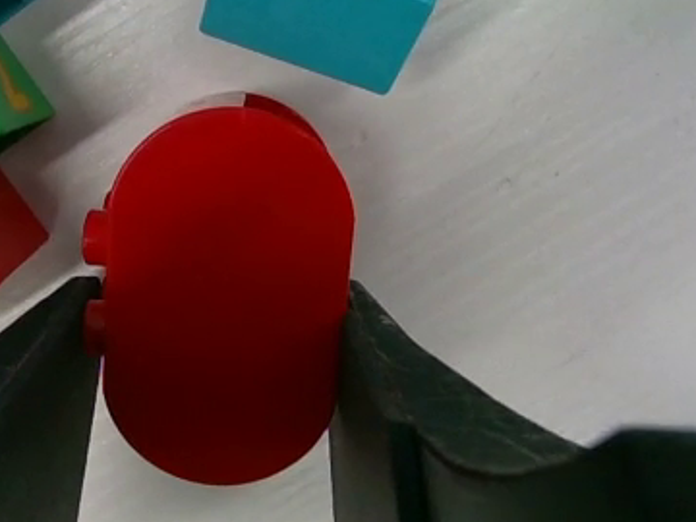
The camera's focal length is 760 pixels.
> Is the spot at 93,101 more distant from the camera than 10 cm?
Yes
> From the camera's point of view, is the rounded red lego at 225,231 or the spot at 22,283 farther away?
The spot at 22,283
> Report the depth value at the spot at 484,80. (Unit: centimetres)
14.4 cm
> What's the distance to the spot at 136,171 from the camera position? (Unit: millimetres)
113 mm
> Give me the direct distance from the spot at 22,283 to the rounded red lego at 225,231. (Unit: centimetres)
5.5 cm
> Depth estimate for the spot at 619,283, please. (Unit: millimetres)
159 mm
